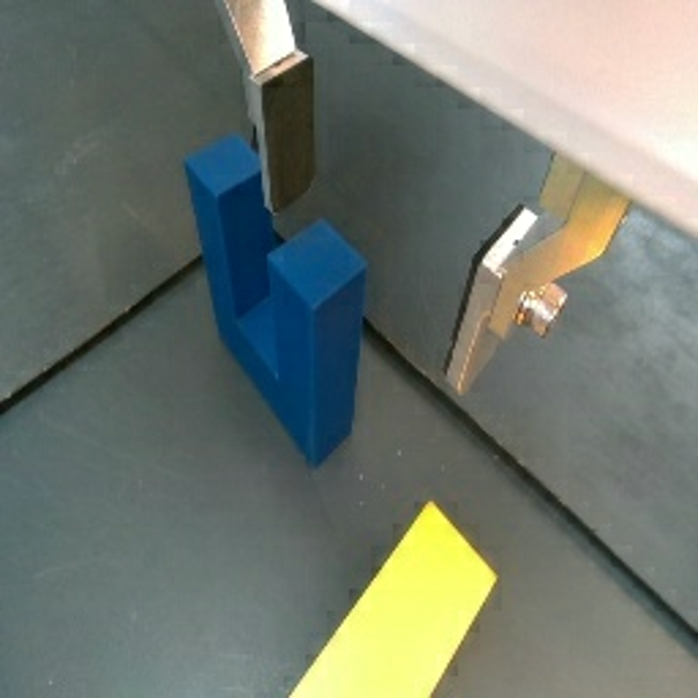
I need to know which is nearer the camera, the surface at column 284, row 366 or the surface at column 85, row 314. Closer: the surface at column 284, row 366
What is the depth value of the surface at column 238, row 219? The surface at column 238, row 219 sits about 21.1cm away.
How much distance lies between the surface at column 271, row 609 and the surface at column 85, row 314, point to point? They're about 18.0cm apart.
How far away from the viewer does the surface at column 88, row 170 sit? 26.7cm.
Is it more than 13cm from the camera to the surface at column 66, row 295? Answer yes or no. Yes.
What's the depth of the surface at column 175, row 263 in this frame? Looks like 30.0cm.
